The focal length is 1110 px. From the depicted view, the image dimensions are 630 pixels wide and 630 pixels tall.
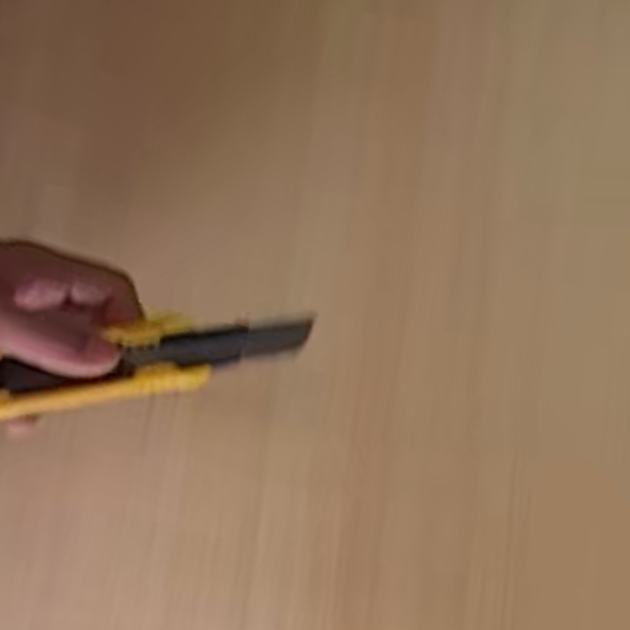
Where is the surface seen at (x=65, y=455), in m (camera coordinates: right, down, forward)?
(-0.117, 0.066, 0.539)

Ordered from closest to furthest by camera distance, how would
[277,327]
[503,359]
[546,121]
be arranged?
[277,327]
[503,359]
[546,121]

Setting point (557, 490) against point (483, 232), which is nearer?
point (557, 490)

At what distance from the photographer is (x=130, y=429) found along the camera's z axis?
545 millimetres

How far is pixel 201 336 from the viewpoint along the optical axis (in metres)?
0.496

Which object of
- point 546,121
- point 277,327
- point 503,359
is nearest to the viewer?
point 277,327

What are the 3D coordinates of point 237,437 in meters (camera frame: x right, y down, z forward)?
(-0.037, 0.059, 0.549)

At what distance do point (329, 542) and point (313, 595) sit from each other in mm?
26

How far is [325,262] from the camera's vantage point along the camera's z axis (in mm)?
619

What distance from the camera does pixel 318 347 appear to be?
563 mm

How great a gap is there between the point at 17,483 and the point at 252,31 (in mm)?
273

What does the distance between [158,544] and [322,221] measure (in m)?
0.197

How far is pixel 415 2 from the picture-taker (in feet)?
1.994

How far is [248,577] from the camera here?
543mm

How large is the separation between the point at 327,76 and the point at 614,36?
160 millimetres

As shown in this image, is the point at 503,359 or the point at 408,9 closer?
the point at 503,359

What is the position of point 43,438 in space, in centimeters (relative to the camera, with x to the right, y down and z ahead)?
(-12.7, 5.8, 53.9)

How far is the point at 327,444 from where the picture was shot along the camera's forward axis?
549mm

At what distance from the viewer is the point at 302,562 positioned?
1.786 ft

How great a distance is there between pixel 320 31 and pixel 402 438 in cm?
23.2

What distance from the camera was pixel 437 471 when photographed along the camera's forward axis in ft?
1.783

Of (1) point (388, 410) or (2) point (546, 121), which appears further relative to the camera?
(2) point (546, 121)

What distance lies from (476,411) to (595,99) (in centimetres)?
19.0
